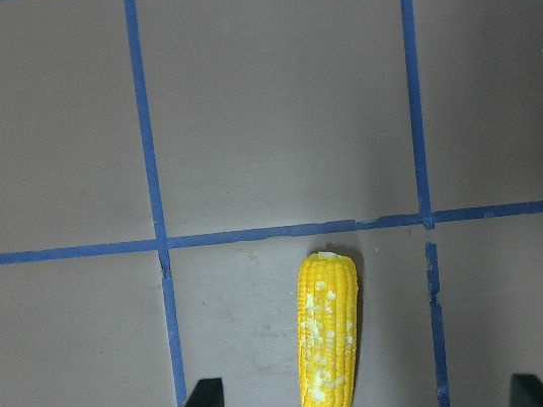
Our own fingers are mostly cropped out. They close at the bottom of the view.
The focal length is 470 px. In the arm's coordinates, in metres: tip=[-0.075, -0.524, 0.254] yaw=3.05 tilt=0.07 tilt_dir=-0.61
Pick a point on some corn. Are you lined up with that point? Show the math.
Corn: pixel (327, 282)
Going straight down, the gripper lands at: (359, 263)
Gap right in the image ≈ -0.026 m
Gap up in the image ≈ -0.007 m
Image right, in the arm's axes = (cos(yaw), sin(yaw)) = (cos(3.05), sin(3.05)) = (-0.996, 0.091)
Image up, in the arm's axes = (-sin(yaw), cos(yaw)) = (-0.091, -0.996)
Move = gap right · image right + gap up · image up = -0.026 · (-0.996, 0.091) + (-0.007) · (-0.091, -0.996) = (0.027, 0.005) m
Goal = tip + move = (-0.075, -0.524) + (0.027, 0.005) = (-0.048, -0.519) m
Distance to move = √(0.027² + 0.005²) = 0.027 m
Lined up (within 0.02 m)? 0.027 ≥ 0.02, so no
